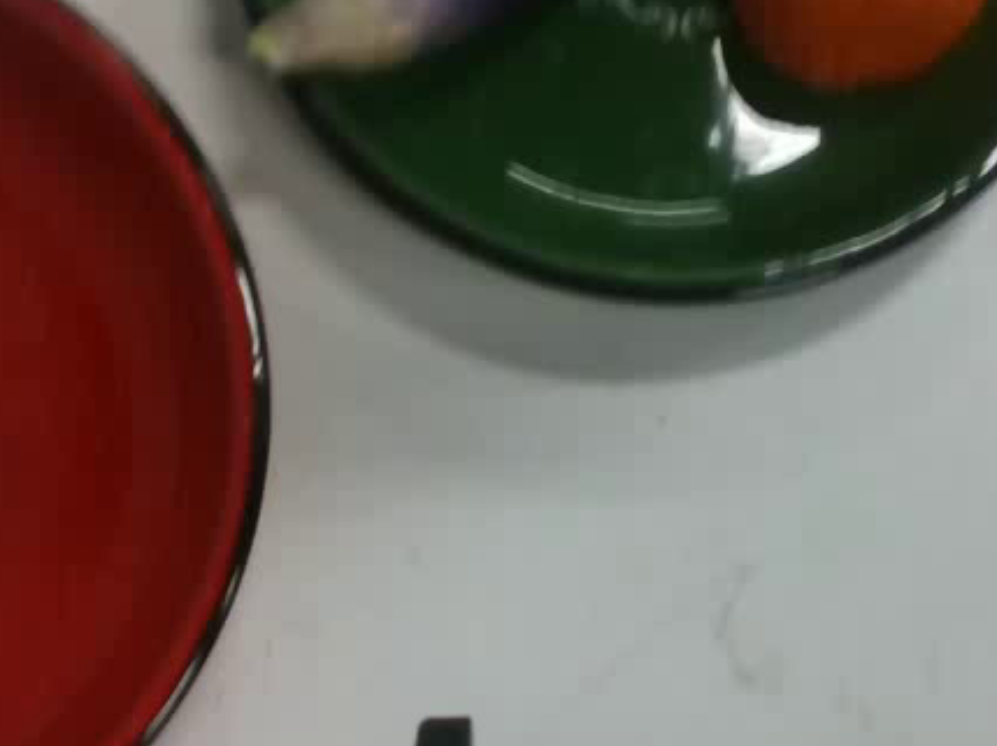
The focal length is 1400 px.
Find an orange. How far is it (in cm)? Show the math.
Location: (837, 19)
Endpoints: (742, 20), (974, 20)
Size in pixels = 974 - 742 = 232 px
True size: about 5.6 cm
Distance from the camera = focal length * true size / size in pixels = 1400 * 5.6 / 232 = 33.8 cm
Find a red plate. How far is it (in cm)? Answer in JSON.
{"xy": [33, 391], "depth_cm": 35.1}
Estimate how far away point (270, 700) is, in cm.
34.8
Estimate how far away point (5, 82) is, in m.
0.35
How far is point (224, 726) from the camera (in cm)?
34.7
